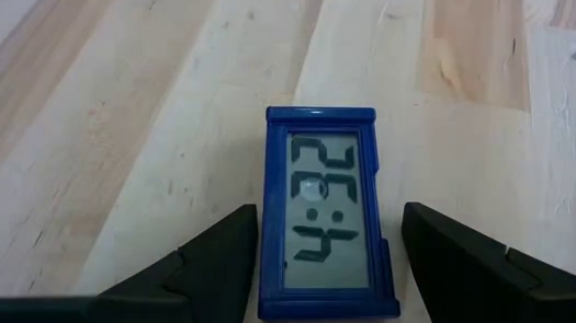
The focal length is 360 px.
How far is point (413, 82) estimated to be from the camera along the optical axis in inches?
5.29

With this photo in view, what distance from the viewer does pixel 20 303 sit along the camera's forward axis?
37 mm

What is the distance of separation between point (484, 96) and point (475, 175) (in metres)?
0.034

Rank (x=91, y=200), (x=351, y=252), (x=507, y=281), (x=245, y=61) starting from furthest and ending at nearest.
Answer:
(x=245, y=61), (x=91, y=200), (x=351, y=252), (x=507, y=281)

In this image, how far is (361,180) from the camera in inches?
4.02

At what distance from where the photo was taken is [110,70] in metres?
0.143

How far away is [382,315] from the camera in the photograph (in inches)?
3.40

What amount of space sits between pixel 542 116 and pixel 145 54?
154 mm

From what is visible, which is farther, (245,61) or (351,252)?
(245,61)

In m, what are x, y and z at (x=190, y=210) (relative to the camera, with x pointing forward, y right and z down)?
(0.115, -0.031, 0.016)

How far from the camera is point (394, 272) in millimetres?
103

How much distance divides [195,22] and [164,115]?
0.048 metres

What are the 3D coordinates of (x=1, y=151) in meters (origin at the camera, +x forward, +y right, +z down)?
(0.128, -0.099, -0.003)

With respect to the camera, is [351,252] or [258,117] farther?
[258,117]

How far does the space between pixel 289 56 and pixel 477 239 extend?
9.7 cm

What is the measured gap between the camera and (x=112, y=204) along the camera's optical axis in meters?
0.117

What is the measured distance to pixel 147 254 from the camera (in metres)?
0.109

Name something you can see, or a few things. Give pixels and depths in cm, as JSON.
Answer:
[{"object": "blue clock", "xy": [329, 216], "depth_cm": 9.8}]
